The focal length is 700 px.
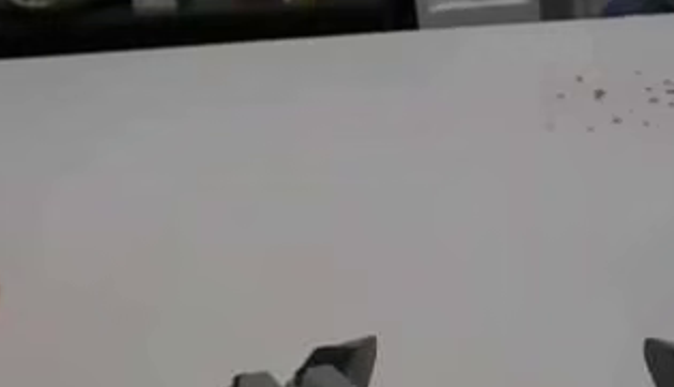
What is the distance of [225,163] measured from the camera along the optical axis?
1.749 feet

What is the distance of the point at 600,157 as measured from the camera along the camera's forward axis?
438 millimetres

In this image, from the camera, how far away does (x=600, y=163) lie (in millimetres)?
434

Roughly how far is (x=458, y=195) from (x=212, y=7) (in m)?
1.612

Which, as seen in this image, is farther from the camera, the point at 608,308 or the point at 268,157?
the point at 268,157

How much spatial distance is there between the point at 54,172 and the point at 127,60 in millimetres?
202

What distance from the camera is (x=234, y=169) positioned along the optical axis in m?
0.522

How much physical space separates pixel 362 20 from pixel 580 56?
145.1 centimetres

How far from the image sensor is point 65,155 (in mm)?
594

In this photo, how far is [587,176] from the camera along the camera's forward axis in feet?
1.397

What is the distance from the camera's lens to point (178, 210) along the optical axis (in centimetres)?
49.4

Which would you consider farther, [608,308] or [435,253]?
[435,253]

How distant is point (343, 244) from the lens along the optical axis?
423 mm

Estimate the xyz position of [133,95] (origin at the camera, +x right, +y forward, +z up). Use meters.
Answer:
(-0.176, 0.671, 0.088)

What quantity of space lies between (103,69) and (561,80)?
0.446 metres

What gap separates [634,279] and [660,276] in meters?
0.013

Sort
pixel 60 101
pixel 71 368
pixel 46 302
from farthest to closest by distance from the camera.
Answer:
pixel 60 101, pixel 46 302, pixel 71 368

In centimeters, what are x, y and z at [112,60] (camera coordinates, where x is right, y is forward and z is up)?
(-21.6, 74.7, 13.1)

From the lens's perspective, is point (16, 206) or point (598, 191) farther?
point (16, 206)

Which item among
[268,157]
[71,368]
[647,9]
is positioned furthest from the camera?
[647,9]

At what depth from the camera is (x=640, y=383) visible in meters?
0.292

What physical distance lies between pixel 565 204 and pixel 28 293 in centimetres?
32.1

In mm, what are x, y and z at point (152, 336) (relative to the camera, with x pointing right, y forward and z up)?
(-94, 395, -75)
